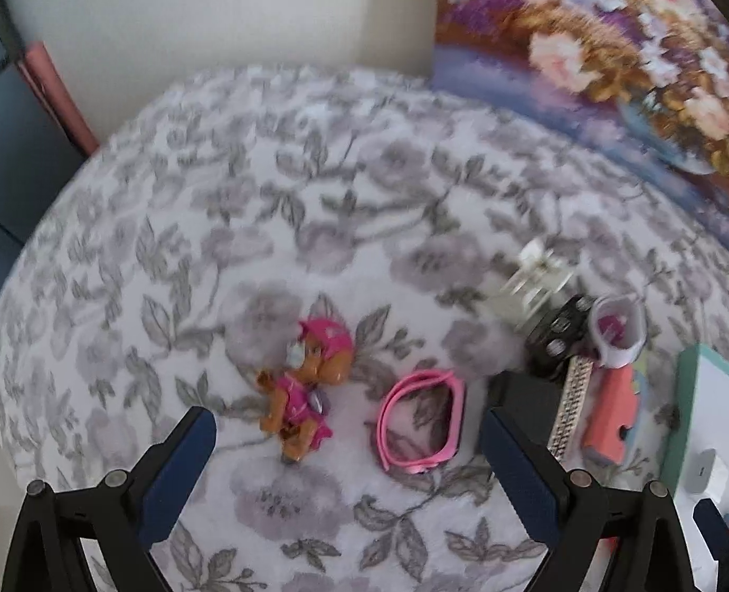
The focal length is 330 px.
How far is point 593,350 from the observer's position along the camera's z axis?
182mm

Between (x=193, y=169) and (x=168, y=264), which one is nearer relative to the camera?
(x=168, y=264)

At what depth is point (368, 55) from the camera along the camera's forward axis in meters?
0.401

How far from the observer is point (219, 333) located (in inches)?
8.66

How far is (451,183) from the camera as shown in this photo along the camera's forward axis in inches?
10.78

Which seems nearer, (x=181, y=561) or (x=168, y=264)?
(x=181, y=561)

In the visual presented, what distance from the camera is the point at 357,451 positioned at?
0.181m

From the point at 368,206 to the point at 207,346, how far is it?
0.171m

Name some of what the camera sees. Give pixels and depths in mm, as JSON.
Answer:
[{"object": "pink strap", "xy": [421, 421], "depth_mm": 188}, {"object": "pink toy dog", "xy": [302, 384], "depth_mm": 180}]

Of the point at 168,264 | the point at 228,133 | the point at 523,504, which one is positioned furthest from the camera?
the point at 228,133

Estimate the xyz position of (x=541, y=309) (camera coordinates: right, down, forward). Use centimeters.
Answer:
(13.2, 0.8, 21.6)

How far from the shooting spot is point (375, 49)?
1.275 feet

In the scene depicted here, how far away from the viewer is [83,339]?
0.738ft

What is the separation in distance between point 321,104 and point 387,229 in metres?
0.219

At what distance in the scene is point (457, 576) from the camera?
139 mm

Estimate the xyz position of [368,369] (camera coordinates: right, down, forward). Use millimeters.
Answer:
(3, 47, 204)

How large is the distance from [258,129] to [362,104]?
127mm

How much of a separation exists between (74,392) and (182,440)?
25.2cm
